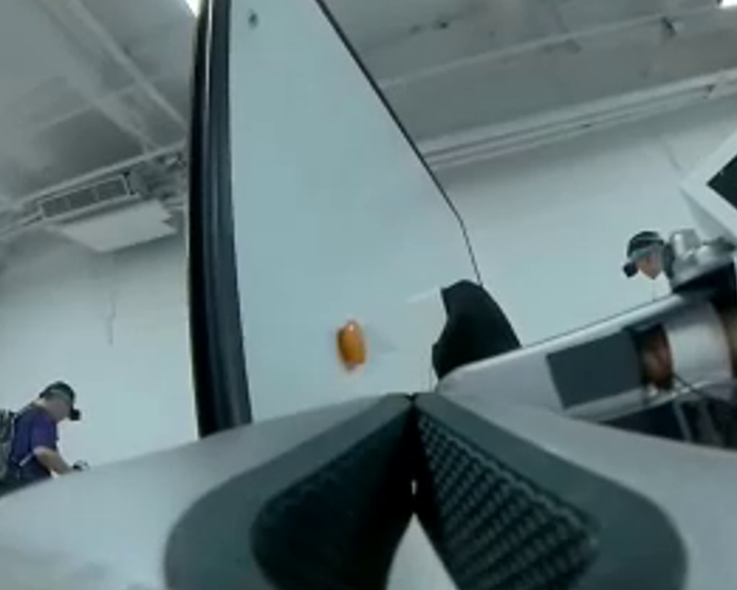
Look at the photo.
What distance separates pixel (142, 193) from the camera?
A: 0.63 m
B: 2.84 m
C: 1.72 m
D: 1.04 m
B

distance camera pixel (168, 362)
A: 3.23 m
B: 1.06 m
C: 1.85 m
A

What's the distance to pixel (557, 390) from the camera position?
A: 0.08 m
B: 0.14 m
B

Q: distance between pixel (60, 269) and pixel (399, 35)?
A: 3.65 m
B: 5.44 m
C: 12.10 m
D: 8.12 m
A

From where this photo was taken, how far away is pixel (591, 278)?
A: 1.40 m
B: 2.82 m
B

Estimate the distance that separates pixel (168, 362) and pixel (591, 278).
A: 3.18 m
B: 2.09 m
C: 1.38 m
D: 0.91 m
A

